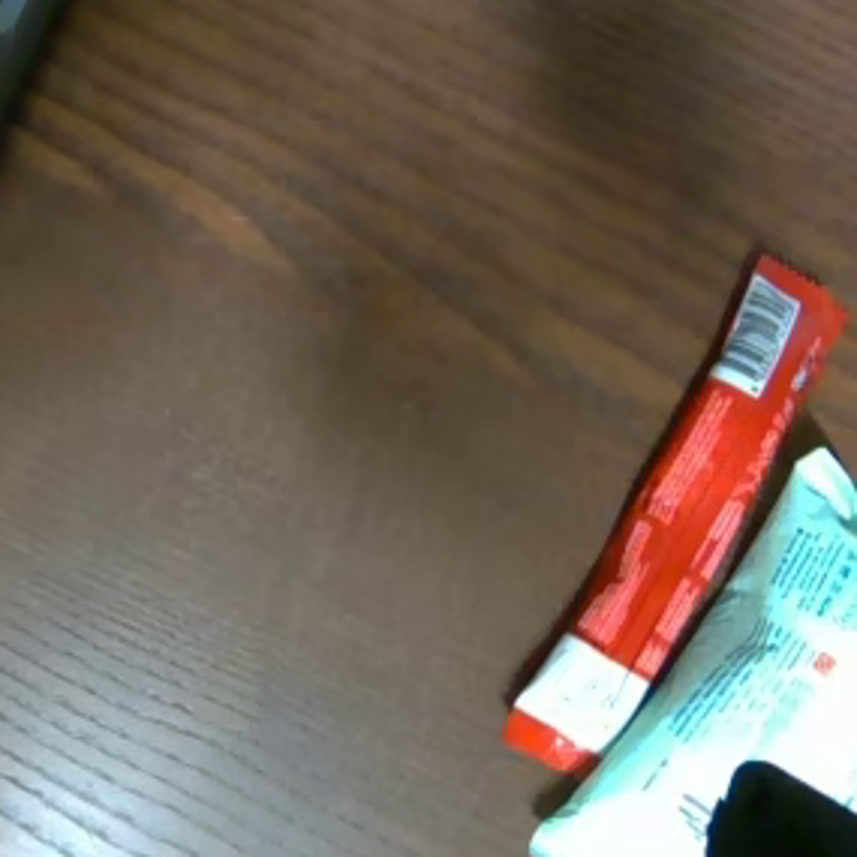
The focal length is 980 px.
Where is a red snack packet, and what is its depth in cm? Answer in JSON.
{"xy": [669, 545], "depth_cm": 26.8}
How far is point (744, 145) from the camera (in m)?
0.285
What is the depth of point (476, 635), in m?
0.278
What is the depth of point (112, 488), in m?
0.282
